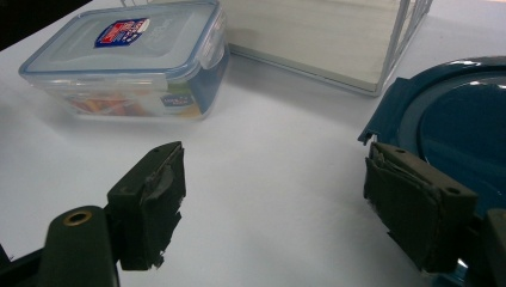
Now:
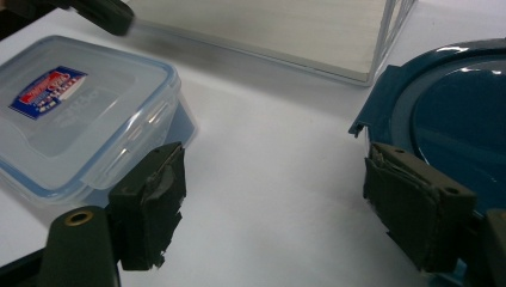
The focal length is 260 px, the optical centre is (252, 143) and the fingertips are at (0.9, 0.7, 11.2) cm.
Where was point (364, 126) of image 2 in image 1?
[373, 134]
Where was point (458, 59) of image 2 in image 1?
[466, 73]
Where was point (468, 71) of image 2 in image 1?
[474, 85]
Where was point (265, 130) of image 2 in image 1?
[275, 136]
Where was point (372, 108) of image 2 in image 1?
[381, 117]
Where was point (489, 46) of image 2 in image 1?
[498, 62]
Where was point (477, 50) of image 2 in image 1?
[486, 66]
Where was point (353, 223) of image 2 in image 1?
[359, 227]
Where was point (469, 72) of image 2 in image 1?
[475, 86]
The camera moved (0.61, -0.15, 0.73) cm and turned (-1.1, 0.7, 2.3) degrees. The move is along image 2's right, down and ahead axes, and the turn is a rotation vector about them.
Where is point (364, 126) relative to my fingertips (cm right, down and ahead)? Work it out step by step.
In image 1: (373, 134)
Lens distortion: small
Without the rotation = (373, 134) rotated by (1.1, -0.7, -2.3) degrees = (369, 124)
Parallax in x = 369 − 364 = 5 px, too small to triangulate
Depth ≈ 14.1 cm
Right of the camera = (x − centre x) × depth ÷ focal length = (364 − 252) × 14.1 ÷ 260 = 6.1 cm
Down from the camera = (y − centre y) × depth ÷ focal length = (126 − 143) × 14.1 ÷ 260 = -0.9 cm
From the fingertips = (right, down, depth) − fingertips = (6.1, -0.9, 14.1) − (0.9, 0.7, 11.2) = (5.2, -1.6, 2.9) cm
Between the fingers? no
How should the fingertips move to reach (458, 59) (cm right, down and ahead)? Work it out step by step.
In image 1: (466, 73)
Lens distortion: small
Without the rotation = (466, 73) rotated by (1.1, -0.7, -2.3) degrees = (459, 60)
Parallax in x = 459 − 458 = 1 px, too small to triangulate
Depth ≈ 15.4 cm
Right of the camera = (x − centre x) × depth ÷ focal length = (458 − 252) × 15.4 ÷ 260 = 12.2 cm
Down from the camera = (y − centre y) × depth ÷ focal length = (59 − 143) × 15.4 ÷ 260 = -5.0 cm
From the fingertips = (right, down, depth) − fingertips = (12.2, -5.0, 15.4) − (0.9, 0.7, 11.2) = (11.3, -5.7, 4.2) cm
Between the fingers? no
